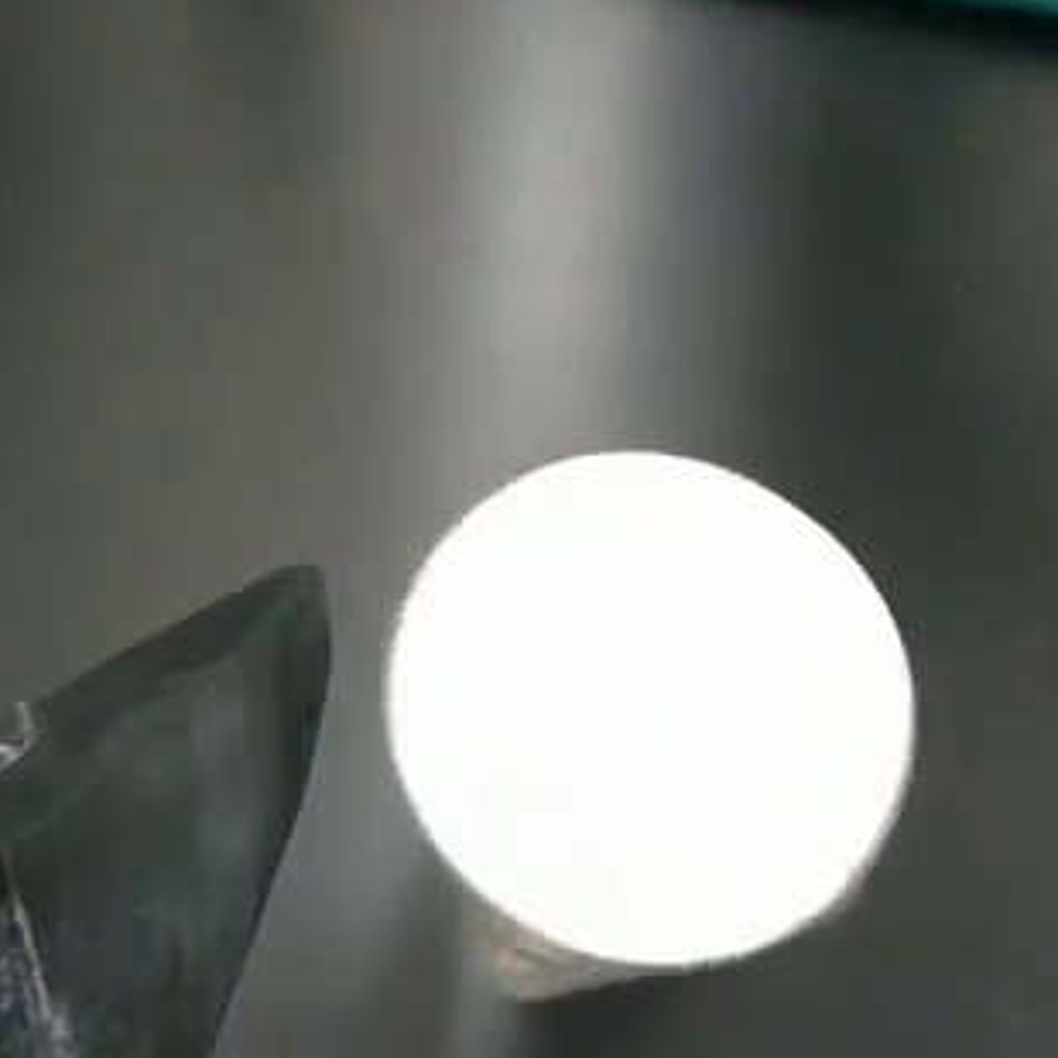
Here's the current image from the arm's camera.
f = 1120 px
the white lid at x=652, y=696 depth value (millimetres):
97
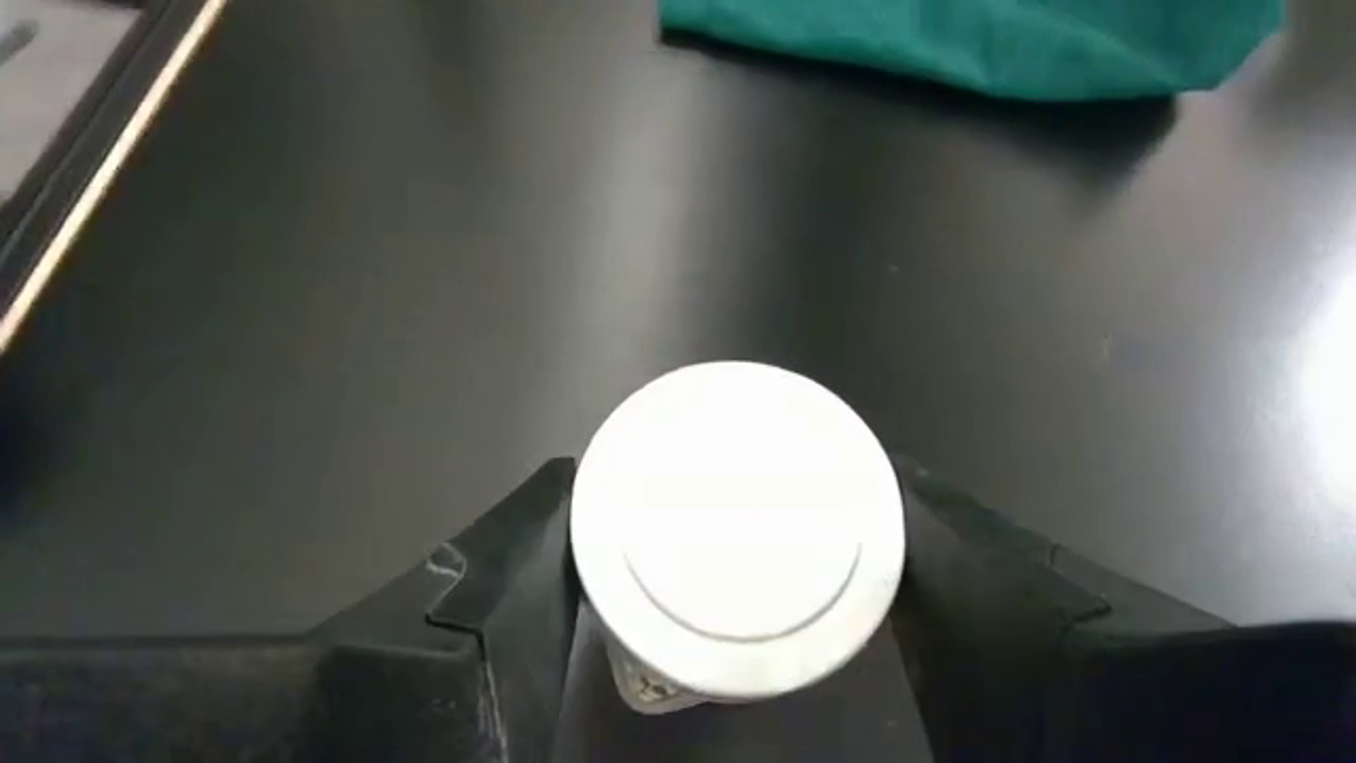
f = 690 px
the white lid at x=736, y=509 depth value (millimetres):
90
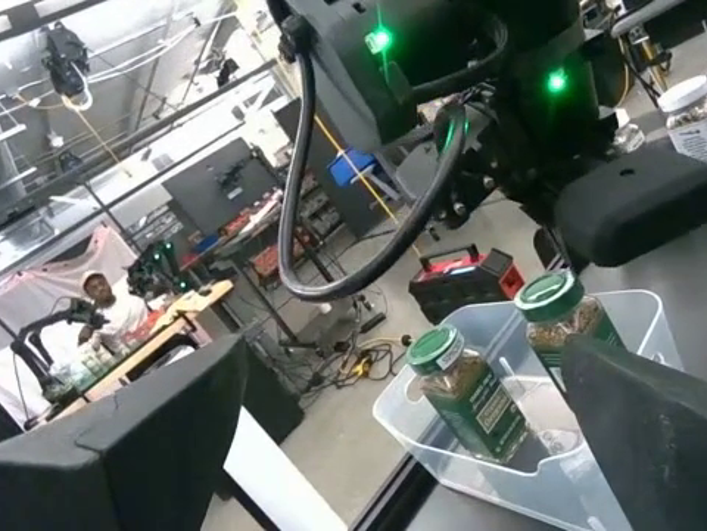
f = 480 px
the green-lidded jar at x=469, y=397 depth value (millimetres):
343
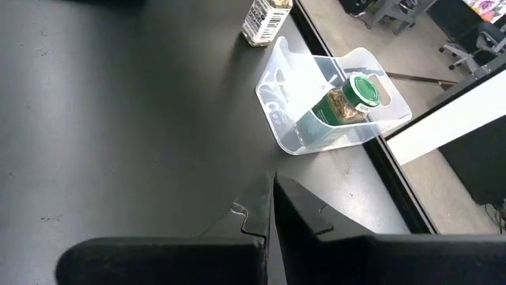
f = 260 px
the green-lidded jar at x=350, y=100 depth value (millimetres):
283
